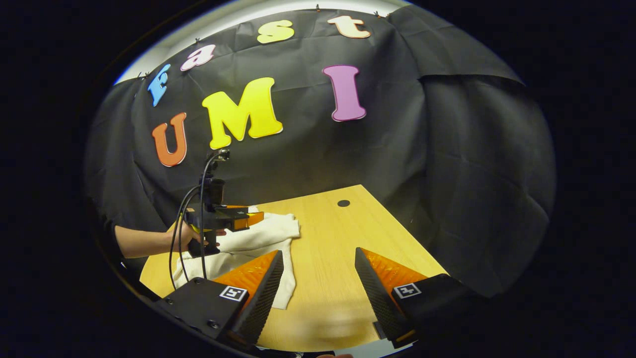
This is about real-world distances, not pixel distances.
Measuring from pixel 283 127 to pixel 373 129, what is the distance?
16.67 inches

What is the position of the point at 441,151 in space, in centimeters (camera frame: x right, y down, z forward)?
(58.5, -16.8, 58.0)

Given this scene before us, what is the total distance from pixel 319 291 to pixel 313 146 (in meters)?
0.64

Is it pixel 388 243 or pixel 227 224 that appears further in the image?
pixel 388 243

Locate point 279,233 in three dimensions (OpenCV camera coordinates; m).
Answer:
(-0.138, 0.202, 0.521)

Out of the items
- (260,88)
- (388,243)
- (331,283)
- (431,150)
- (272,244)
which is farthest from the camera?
(431,150)

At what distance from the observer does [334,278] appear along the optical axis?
34.2cm

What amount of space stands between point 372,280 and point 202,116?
92.3cm

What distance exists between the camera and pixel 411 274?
85 mm

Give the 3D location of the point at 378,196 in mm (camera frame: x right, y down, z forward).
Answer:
(330, 81, 833)

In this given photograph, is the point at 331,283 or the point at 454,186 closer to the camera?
the point at 331,283

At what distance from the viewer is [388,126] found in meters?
0.70

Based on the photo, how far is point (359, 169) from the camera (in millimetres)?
796

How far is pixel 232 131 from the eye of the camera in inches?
25.10

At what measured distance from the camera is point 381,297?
0.223 ft

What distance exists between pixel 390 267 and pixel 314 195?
714 mm

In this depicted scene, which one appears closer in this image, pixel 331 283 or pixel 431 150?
pixel 331 283

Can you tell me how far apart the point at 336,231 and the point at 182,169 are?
0.90m

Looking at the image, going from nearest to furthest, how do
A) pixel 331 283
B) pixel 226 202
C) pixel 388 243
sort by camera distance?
pixel 331 283 < pixel 388 243 < pixel 226 202

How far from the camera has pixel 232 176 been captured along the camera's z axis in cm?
72.5

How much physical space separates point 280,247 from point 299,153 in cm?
46.8

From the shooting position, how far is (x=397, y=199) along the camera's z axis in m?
0.82

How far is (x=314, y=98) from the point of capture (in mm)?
619
